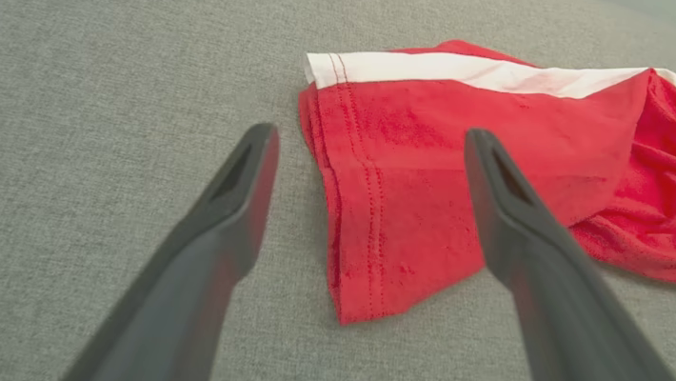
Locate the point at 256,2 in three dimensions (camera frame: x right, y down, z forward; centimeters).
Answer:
(-5.4, -12.3, 29.2)

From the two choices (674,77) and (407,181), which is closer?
(407,181)

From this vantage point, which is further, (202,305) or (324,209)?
(324,209)

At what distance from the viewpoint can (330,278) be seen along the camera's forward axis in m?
0.216

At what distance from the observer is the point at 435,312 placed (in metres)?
0.226

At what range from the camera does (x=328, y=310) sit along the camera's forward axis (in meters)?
0.214

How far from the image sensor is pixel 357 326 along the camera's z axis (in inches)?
8.47

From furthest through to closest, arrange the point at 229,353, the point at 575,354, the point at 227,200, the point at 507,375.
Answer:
1. the point at 507,375
2. the point at 229,353
3. the point at 227,200
4. the point at 575,354

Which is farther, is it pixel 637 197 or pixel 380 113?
pixel 637 197

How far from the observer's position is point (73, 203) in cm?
20.6

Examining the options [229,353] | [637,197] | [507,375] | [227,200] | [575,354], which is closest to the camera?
[575,354]

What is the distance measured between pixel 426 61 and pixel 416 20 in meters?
0.093

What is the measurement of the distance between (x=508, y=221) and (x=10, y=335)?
0.614 feet

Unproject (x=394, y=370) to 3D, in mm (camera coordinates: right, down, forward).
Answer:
(25, 76, 212)

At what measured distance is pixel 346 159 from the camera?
0.219m

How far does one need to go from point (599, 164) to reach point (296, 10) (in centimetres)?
20.5

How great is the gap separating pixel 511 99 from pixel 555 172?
0.199 feet

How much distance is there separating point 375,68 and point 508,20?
0.627ft

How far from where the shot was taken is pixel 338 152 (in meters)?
0.225

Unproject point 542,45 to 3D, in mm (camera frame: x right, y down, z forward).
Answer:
(165, -116, 355)

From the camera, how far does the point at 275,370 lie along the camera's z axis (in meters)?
0.201

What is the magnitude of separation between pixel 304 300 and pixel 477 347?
0.083 m

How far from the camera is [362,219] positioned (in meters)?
0.202
